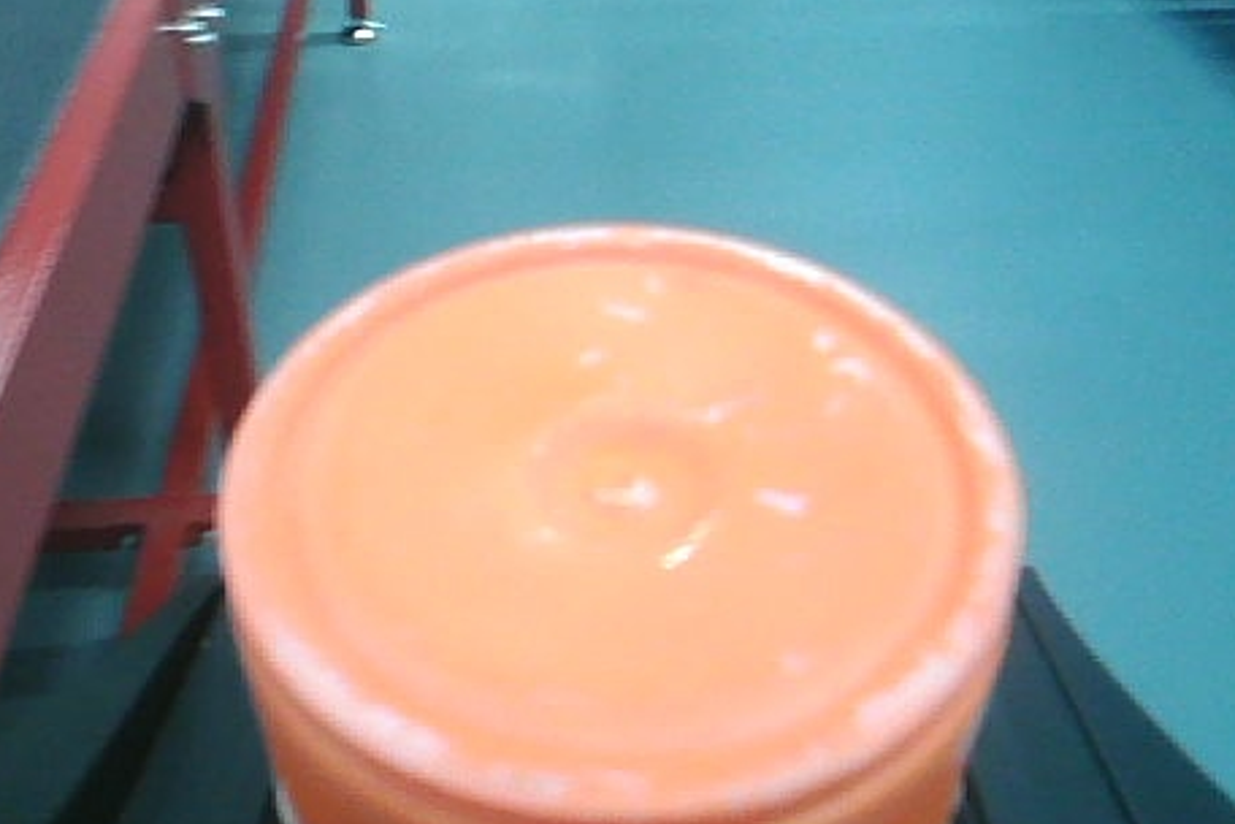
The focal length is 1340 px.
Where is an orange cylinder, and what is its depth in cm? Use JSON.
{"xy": [624, 502], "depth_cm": 8.9}
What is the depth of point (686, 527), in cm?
8.7
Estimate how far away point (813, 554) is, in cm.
8.5
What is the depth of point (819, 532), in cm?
8.6
